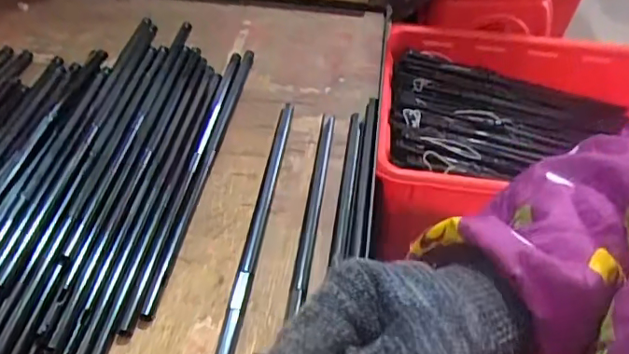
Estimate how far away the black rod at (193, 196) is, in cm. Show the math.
Edge pixels: (244, 52), (142, 317)
Actual size ≈ 24.0 cm
Apparent size = √((244 − 142)² + (317 − 52)²) = 284 px
Focal length ≈ 540 px
Distance = focal length × actual size ÷ apparent size = 540 × 24.0 ÷ 284 = 45.6 cm
